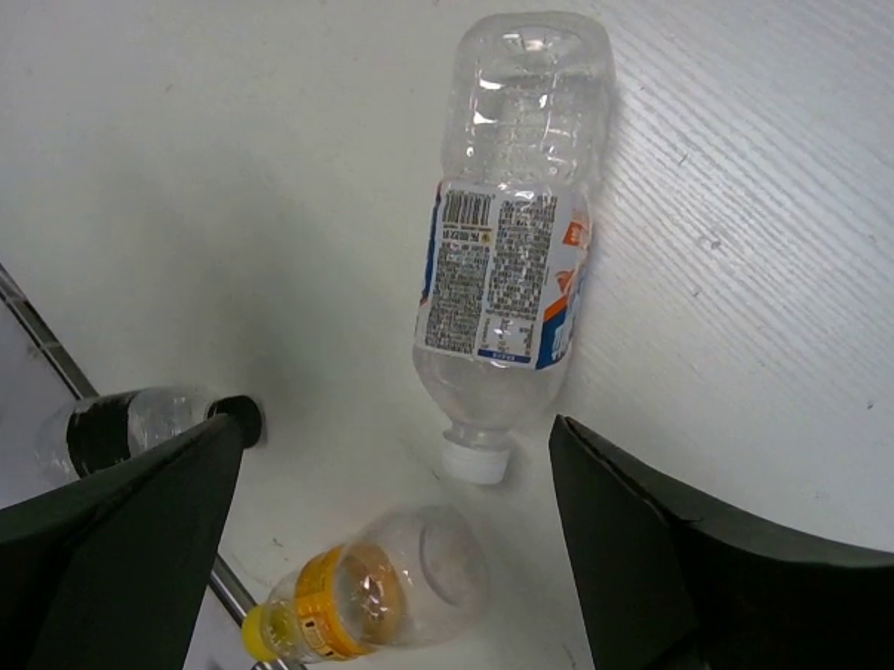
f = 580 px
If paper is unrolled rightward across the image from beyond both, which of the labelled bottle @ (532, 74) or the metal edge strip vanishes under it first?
the metal edge strip
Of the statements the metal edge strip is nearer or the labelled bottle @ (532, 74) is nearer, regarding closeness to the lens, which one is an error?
the metal edge strip is nearer
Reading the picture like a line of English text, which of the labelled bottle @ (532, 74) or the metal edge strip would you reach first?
the metal edge strip
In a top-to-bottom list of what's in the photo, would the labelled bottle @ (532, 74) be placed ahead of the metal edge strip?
yes
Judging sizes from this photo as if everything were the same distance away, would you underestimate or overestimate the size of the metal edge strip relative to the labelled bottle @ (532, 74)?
underestimate
